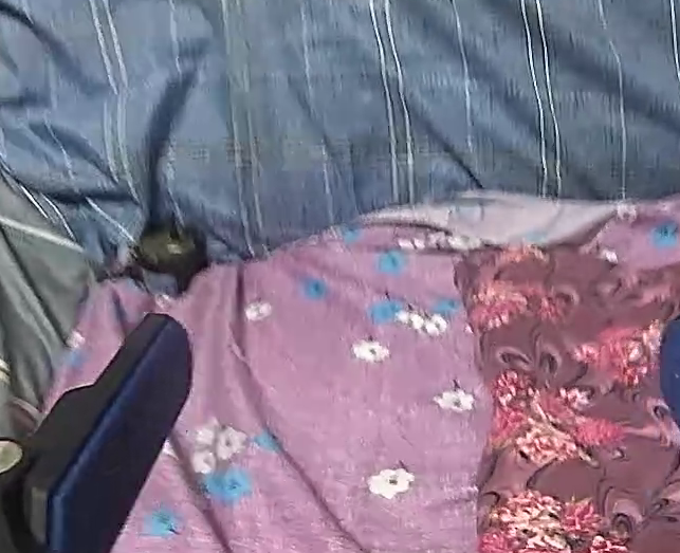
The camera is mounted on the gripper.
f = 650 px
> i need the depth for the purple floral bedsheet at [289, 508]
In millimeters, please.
Approx. 360mm.
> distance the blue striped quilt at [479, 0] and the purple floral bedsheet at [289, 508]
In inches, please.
Approx. 17.5in.
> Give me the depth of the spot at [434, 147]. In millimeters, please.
Approx. 573mm.
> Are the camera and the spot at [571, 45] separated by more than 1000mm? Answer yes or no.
No.
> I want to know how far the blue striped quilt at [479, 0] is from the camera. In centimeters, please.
Approx. 53.4cm.
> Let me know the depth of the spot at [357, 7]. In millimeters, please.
Approx. 546mm.
